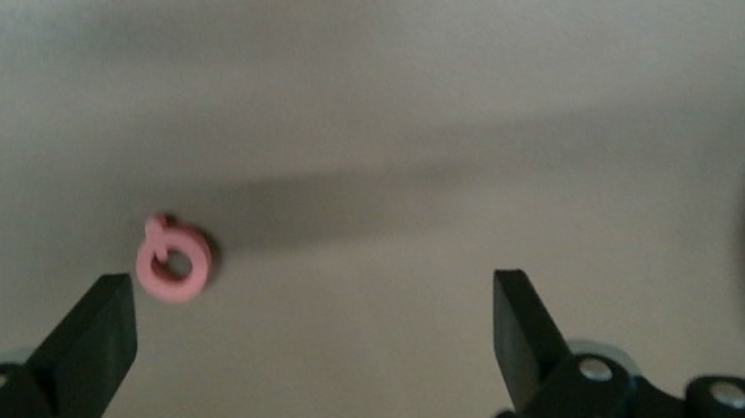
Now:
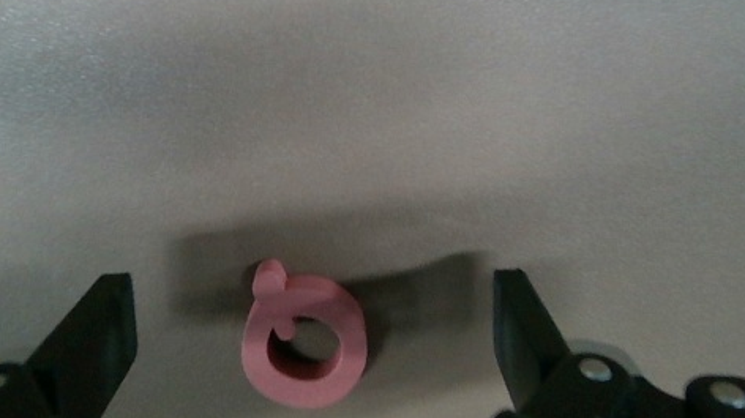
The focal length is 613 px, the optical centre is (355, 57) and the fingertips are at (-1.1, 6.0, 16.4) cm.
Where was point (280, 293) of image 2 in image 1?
[160, 233]
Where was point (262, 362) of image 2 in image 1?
[148, 272]
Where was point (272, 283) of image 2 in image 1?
[155, 227]
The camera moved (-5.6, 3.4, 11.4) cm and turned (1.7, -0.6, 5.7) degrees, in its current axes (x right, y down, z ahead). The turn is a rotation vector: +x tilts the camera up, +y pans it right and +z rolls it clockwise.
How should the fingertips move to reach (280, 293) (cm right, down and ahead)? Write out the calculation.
Same point in image 1: (160, 233)
Lens distortion: small
Without the rotation = (160, 233) rotated by (-1.7, 0.6, -5.7) degrees = (185, 271)
Parallax in x = 185 − 280 = -95 px
Pixels from centre = 185 − 355 = -170 px
Depth = (focal length × move right − pixels from centre × move ahead) / parallax = (613 × (-5.6) − (-170) × 11.4) / (-95) = (-3432.8 − (-1938)) / (-95) = -1494.8 / (-95) = 15.7 cm
Right of the camera = (x − centre x) × depth / focal length = (280 − 355) × 15.7 / 613 = -1.9 cm
Down from the camera = (y − centre y) × depth / focal length = (293 − 57) × 15.7 / 613 = 6.0 cm
From the fingertips = (right, down, depth) − fingertips = (-1.9, 6.0, 15.7) − (-1.1, 6.0, 16.4) = (-0.8, 0.0, -0.7) cm
Between the fingers? yes
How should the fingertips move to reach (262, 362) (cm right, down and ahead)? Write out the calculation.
Same point in image 1: (148, 272)
Lens distortion: small
Without the rotation = (148, 272) rotated by (-1.7, 0.6, -5.7) degrees = (176, 311)
Parallax in x = 176 − 262 = -86 px
Pixels from centre = 176 − 355 = -179 px
Depth = (focal length × move right − pixels from centre × move ahead) / parallax = (613 × (-5.6) − (-179) × 11.4) / (-86) = (-3432.8 − (-2040.6)) / (-86) = -1392.2 / (-86) = 16.2 cm
Right of the camera = (x − centre x) × depth / focal length = (262 − 355) × 16.2 / 613 = -2.5 cm
Down from the camera = (y − centre y) × depth / focal length = (362 − 57) × 16.2 / 613 = 8.1 cm
From the fingertips = (right, down, depth) − fingertips = (-2.5, 8.1, 16.2) − (-1.1, 6.0, 16.4) = (-1.4, 2.1, -0.2) cm
Between the fingers? no
